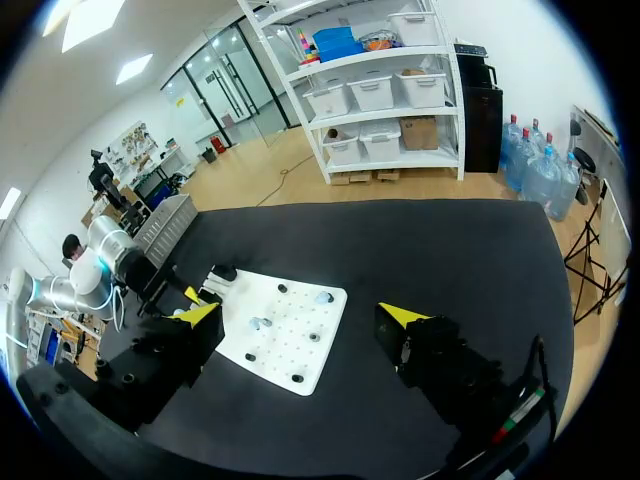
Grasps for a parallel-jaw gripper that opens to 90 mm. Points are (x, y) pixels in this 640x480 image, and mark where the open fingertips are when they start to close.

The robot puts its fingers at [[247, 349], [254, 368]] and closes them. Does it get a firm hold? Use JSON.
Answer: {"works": true}

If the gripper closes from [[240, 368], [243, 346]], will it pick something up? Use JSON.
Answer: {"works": false, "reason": "misses"}

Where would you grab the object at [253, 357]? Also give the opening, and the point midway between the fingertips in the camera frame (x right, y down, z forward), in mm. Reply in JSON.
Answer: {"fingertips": [[250, 368], [254, 348]], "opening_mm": 31, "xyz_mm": [-80, 181, 260]}

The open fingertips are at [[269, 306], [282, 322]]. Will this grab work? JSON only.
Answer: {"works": false, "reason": "misses"}

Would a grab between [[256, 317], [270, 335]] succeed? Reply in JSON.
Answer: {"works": true}

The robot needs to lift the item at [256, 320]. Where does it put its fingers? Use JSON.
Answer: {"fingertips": [[255, 316], [271, 336]]}

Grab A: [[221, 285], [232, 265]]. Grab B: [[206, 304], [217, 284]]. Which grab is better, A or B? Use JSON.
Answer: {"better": "A", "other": "misses"}

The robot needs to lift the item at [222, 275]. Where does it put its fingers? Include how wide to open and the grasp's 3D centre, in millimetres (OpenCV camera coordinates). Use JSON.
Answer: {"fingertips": [[222, 290], [237, 261]], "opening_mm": 67, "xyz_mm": [-149, 82, 384]}

